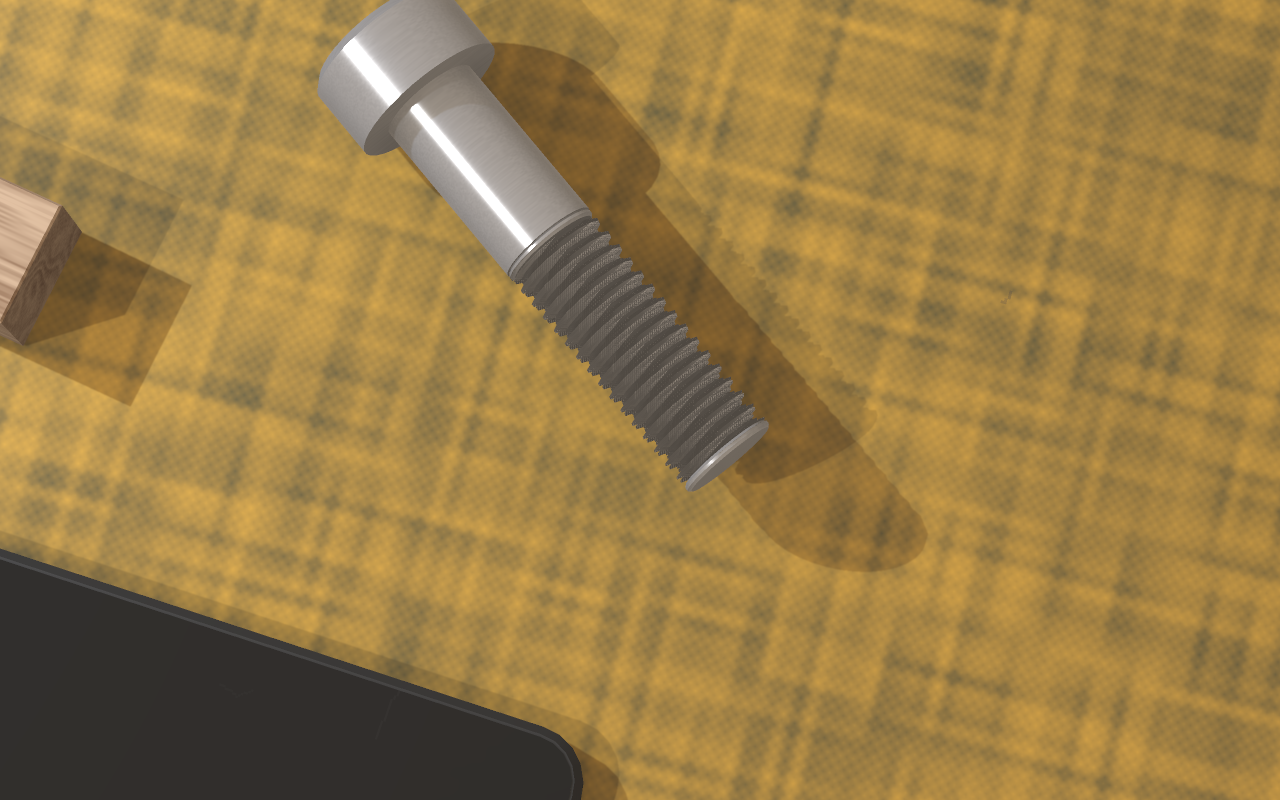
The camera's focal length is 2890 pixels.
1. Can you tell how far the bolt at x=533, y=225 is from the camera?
Roughly 52.4 centimeters.
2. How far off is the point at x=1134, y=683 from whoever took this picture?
Roughly 53.4 centimeters.
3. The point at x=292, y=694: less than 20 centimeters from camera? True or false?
False.
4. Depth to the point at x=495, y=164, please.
Roughly 52.6 centimeters.
